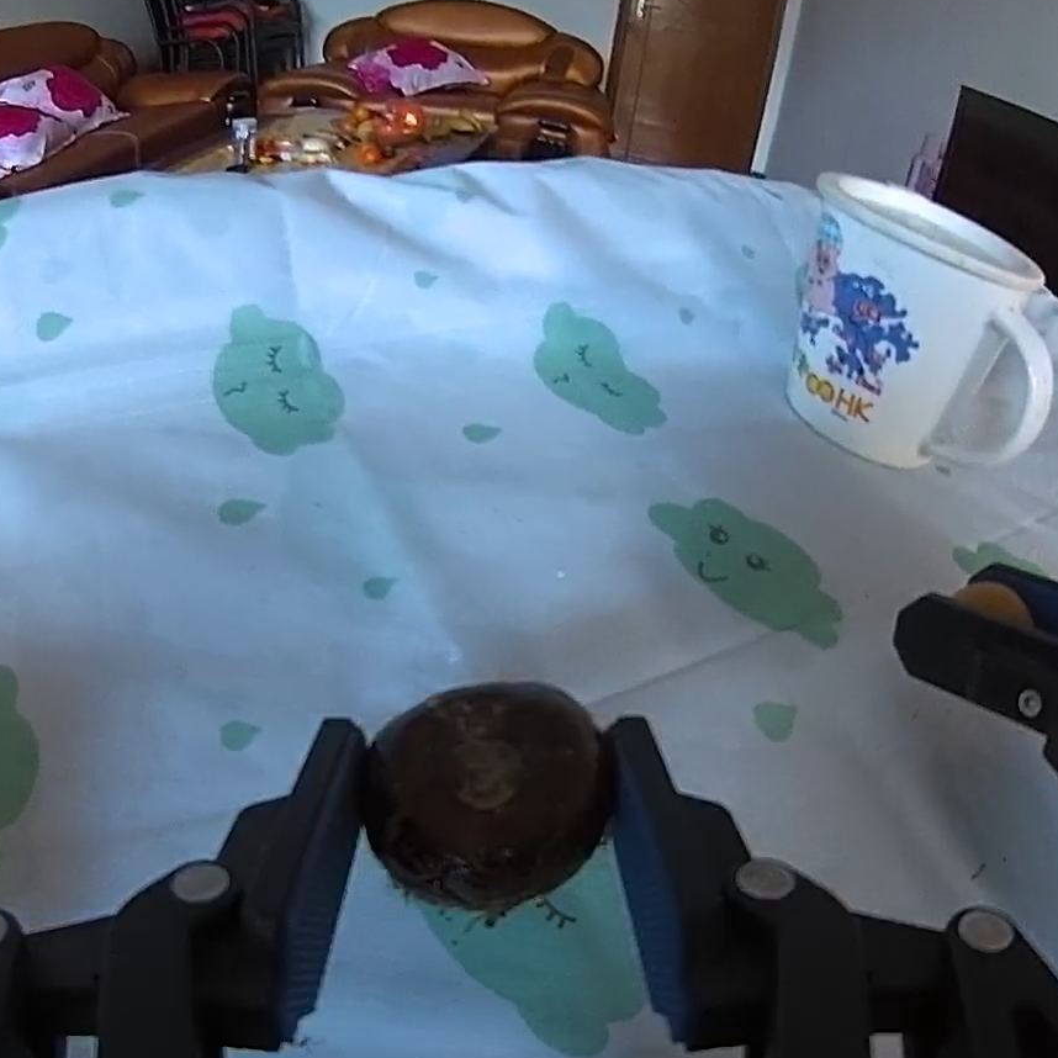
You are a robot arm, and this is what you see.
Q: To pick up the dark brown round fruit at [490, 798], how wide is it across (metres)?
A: approx. 0.037 metres
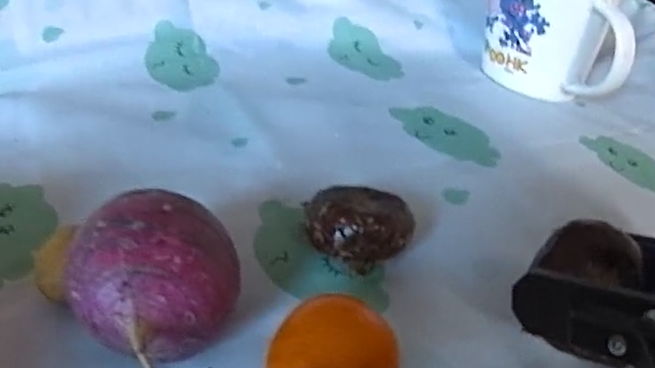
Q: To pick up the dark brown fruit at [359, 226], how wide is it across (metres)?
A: approx. 0.039 metres
